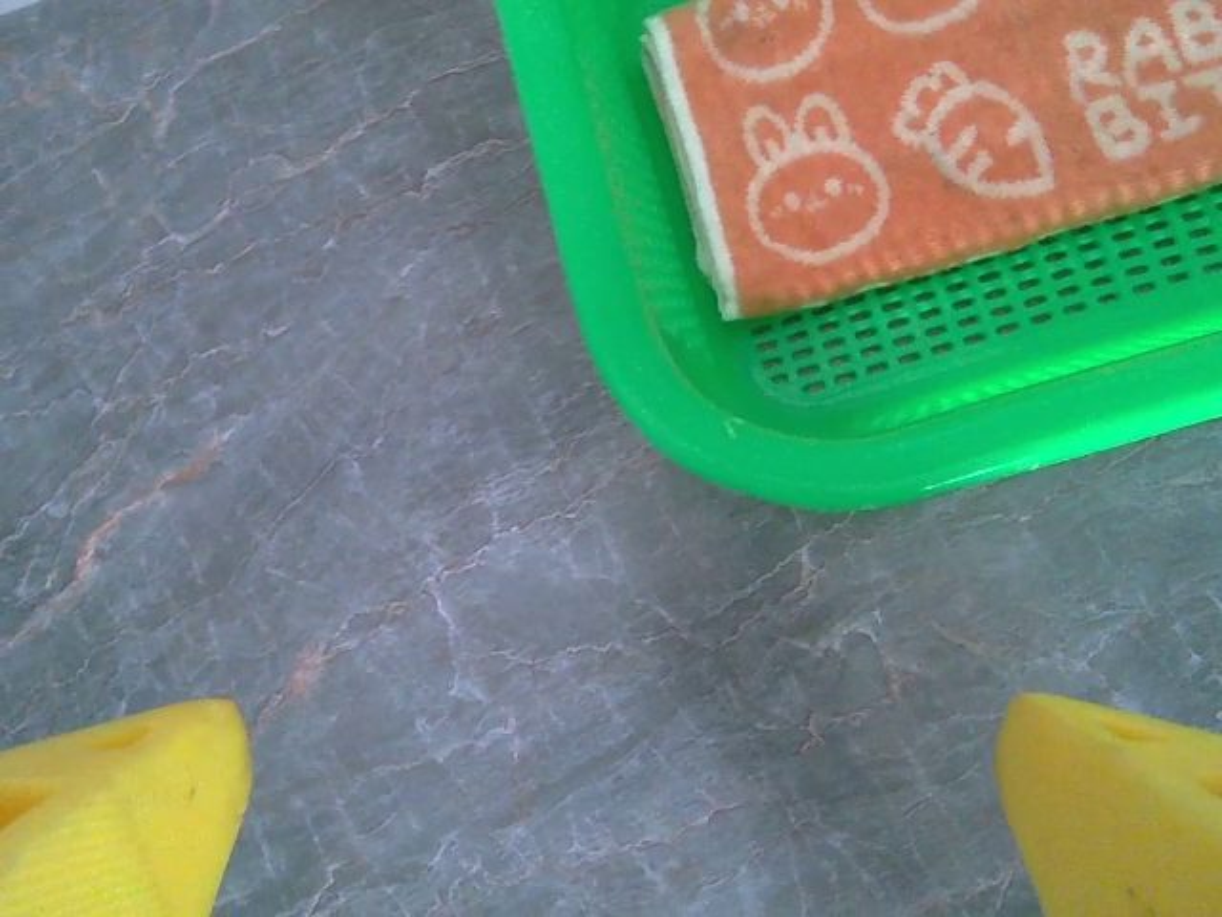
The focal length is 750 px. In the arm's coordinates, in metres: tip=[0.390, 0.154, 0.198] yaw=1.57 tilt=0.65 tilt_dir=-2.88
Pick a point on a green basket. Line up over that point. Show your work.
Green basket: pixel (1062, 348)
Going straight down, the gripper lands at: (718, 633)
Offset right in the picture ~ 0.122 m
Offset up in the picture ~ 0.097 m
Picture right, in the arm's axes = (cos(yaw), sin(yaw)) = (cos(1.57), sin(1.57)) = (0.001, 1.000)
Picture up, in the arm's axes = (-sin(yaw), cos(yaw)) = (-1.000, 0.001)
Move = offset right * picture right + offset up * picture up = 0.122 * (0.001, 1.000) + 0.097 * (-1.000, 0.001) = (-0.097, 0.122) m
New position = tip + move = (0.390, 0.154) + (-0.097, 0.122) = (0.293, 0.276) m
Length of the move = sqrt((-0.097)**2 + 0.122**2) = 0.156 m
Lined up to begin with (within 0.02 m)? 0.156 >= 0.02, so no
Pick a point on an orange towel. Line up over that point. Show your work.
Orange towel: pixel (863, 144)
Going straight down, the gripper lands at: (718, 633)
Offset right in the picture ~ 0.057 m
Offset up in the picture ~ 0.170 m
Picture right, in the arm's axes = (cos(yaw), sin(yaw)) = (cos(1.57), sin(1.57)) = (0.001, 1.000)
Picture up, in the arm's axes = (-sin(yaw), cos(yaw)) = (-1.000, 0.001)
Move = offset right * picture right + offset up * picture up = 0.057 * (0.001, 1.000) + 0.170 * (-1.000, 0.001) = (-0.170, 0.057) m
New position = tip + move = (0.390, 0.154) + (-0.170, 0.057) = (0.220, 0.211) m
Length of the move = sqrt((-0.170)**2 + 0.057**2) = 0.179 m
Lined up to begin with (within 0.02 m)? 0.179 >= 0.02, so no
